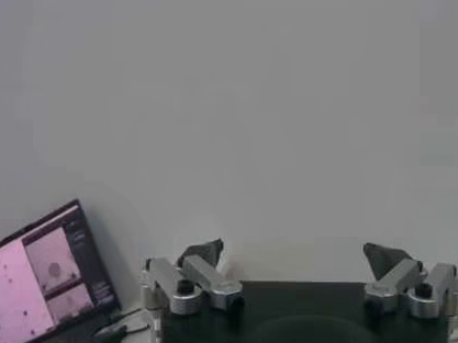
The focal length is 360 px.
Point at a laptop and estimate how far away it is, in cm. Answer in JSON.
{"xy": [32, 279], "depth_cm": 80.2}
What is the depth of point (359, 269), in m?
0.709
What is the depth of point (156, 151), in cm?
74.6
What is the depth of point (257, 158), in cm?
71.1
